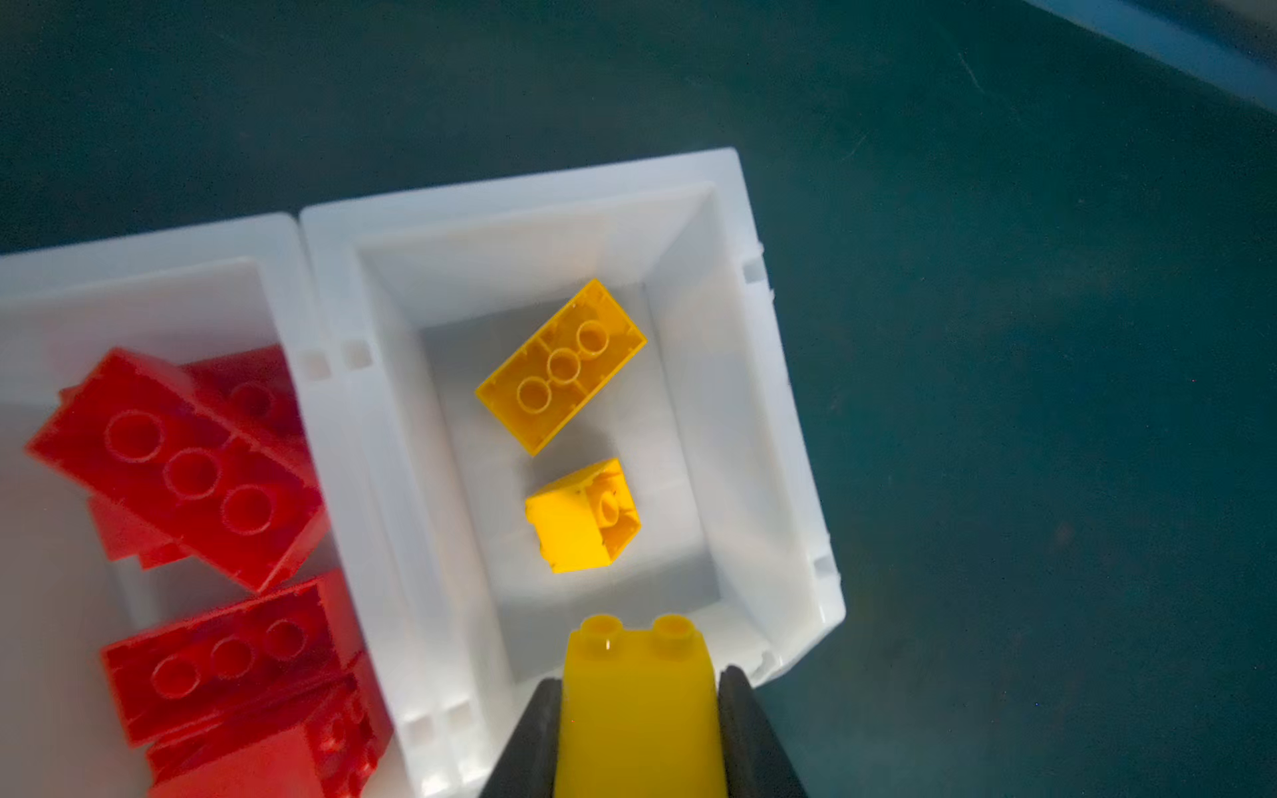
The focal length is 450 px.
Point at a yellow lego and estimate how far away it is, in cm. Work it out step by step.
Pixel: (587, 342)
Endpoints: (503, 424), (623, 310)
Size in the image = sqrt((623 - 503)^2 + (424 - 310)^2) = 166 px
True size ≈ 6.3 cm
Depth = focal length * true size / size in the image = 450 * 6.3 / 166 = 17.1 cm
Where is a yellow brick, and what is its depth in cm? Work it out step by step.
Pixel: (640, 743)
Endpoints: (561, 706), (716, 706)
Size in the image = 716 - 561 = 155 px
True size ≈ 2.7 cm
Depth = focal length * true size / size in the image = 450 * 2.7 / 155 = 7.8 cm
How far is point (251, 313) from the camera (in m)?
0.128
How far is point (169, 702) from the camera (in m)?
0.145
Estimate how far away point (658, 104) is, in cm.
21.2
